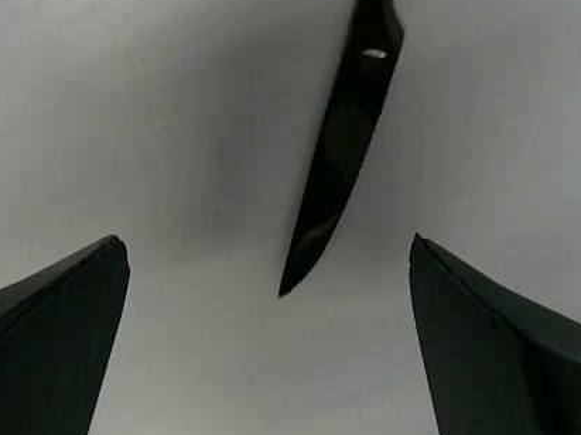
(1) Report the depth value at pixel x=10, y=31. (in centimeters) A rough figure will do.
Solution: About 18 centimetres.
(2) Who's closer to the camera, pixel x=154, y=420 or pixel x=41, y=38?
Solution: Pixel x=41, y=38.
(3) Pixel x=142, y=370 is further than pixel x=535, y=38 by how much in centimeters? A rough figure will do.
Solution: About 7 centimetres.
(4) Pixel x=10, y=31 and pixel x=154, y=420: distance in centimeters? A rough figure will do.
Solution: About 19 centimetres.
(5) I'm wondering how far pixel x=142, y=370 is from pixel x=301, y=247. (in centimeters) A rough figure will do.
Solution: About 10 centimetres.
(6) Estimate depth: pixel x=161, y=278. (in centimeters) A rough figure will do.
Solution: About 23 centimetres.
(7) Judge whether pixel x=301, y=247 lies more than 50 centimetres away from the camera. (yes/no)
Solution: No.
